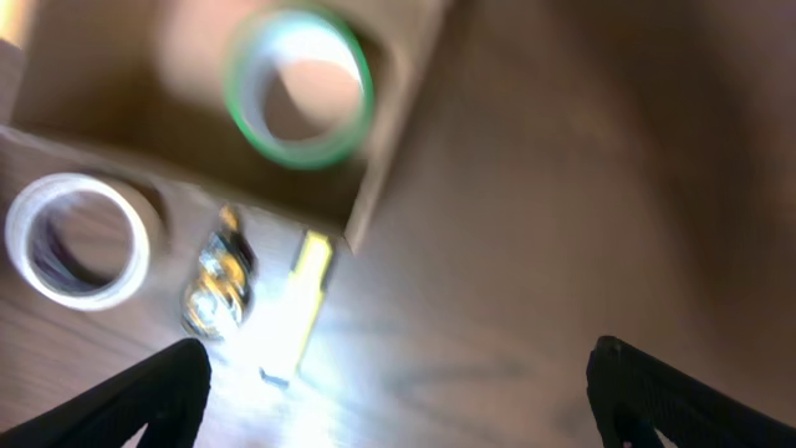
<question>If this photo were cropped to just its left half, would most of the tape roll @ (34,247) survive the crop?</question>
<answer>Yes</answer>
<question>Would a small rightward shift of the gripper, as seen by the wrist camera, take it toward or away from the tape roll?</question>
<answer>Away from</answer>
